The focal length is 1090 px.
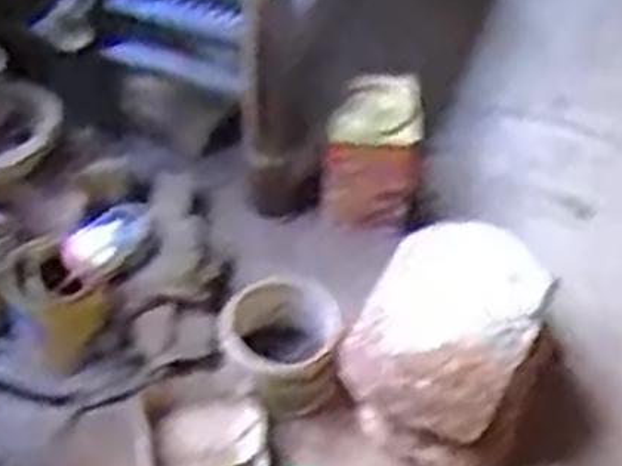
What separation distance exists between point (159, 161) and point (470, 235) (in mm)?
786

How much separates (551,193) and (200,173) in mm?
658

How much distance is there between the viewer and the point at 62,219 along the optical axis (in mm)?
1777

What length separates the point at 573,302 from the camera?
74.41 inches

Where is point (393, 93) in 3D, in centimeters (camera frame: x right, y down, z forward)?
(14.2, -24.0, 188.6)

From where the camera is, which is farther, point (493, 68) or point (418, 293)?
point (493, 68)

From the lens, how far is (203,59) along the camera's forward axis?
199.5 cm

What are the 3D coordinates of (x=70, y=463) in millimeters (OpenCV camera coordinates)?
(-358, 344, 1633)

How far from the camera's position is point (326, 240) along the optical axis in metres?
2.00

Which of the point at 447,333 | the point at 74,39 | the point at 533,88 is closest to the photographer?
the point at 447,333

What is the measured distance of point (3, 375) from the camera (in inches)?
68.66

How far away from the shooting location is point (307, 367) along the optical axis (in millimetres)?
1718

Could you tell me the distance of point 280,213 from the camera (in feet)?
6.62

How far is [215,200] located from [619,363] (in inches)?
30.47

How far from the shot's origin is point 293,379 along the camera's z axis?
5.614 feet

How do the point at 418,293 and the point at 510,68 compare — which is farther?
the point at 510,68

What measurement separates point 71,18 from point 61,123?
22.4 cm

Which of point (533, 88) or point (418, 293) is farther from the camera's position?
point (533, 88)

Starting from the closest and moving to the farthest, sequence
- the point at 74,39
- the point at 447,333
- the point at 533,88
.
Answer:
the point at 447,333 → the point at 74,39 → the point at 533,88

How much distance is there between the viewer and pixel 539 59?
7.008ft

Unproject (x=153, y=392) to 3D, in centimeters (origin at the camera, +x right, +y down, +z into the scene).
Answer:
(-24.4, 24.8, 169.6)

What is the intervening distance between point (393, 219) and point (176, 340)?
44.2 cm

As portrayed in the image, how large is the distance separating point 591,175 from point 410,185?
1.243 feet
